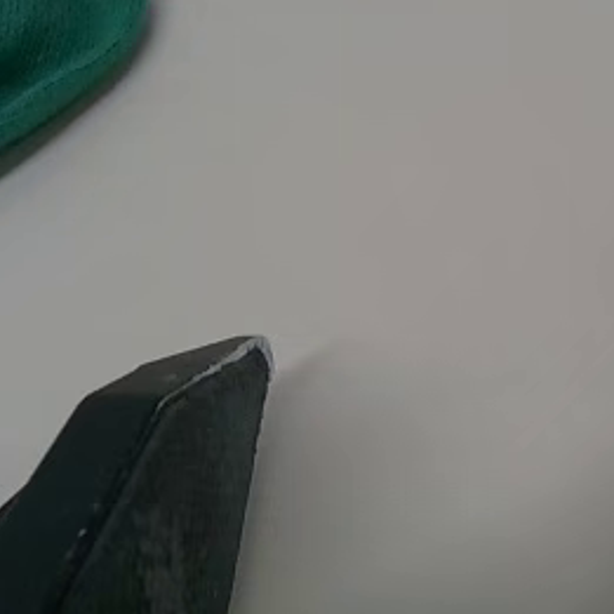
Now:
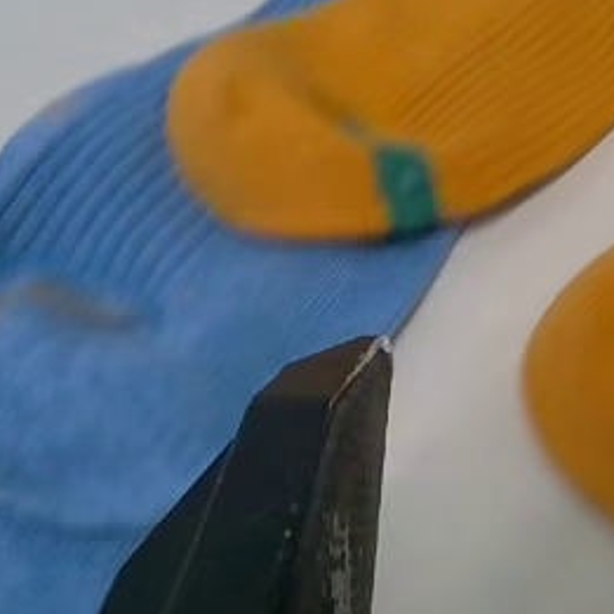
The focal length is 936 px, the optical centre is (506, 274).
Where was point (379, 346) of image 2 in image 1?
on the gripper
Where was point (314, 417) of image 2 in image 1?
on the gripper
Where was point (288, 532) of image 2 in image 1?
on the gripper
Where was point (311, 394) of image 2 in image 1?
on the gripper
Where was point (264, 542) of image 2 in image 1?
on the gripper
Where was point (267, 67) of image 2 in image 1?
out of view
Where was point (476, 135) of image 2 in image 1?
out of view
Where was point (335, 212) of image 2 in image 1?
out of view
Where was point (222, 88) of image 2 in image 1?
out of view
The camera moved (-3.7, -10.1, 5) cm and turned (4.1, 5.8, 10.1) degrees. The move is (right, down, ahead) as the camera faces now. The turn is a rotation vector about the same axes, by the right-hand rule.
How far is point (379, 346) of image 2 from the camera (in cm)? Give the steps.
Same point in image 1: it moves with the camera, so can't triangulate
Depth: about 9.3 cm
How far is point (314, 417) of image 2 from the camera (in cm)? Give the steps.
Same point in image 1: it moves with the camera, so can't triangulate
Depth: about 7.4 cm
